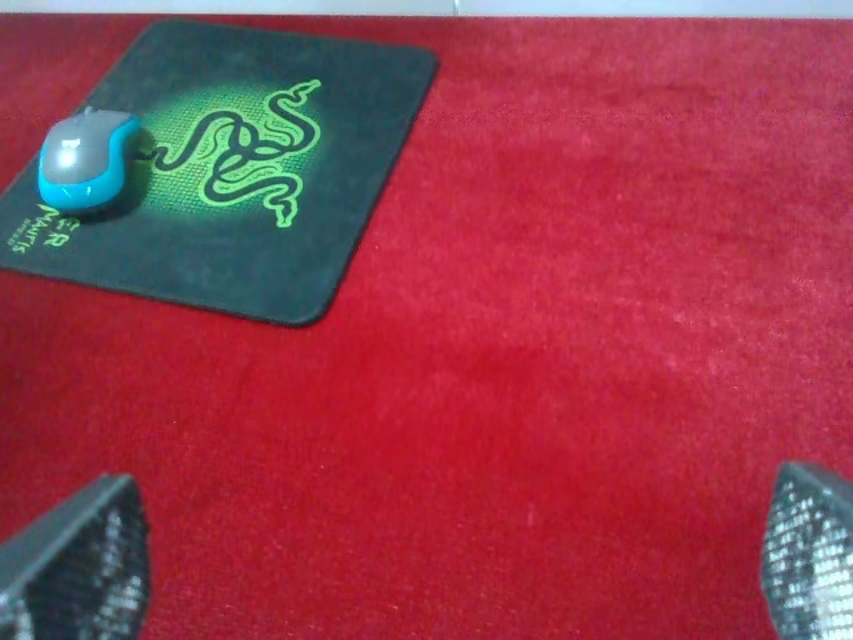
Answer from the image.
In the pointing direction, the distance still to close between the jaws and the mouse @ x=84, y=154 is thirty-seven centimetres.
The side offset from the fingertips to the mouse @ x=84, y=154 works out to twenty centimetres left.
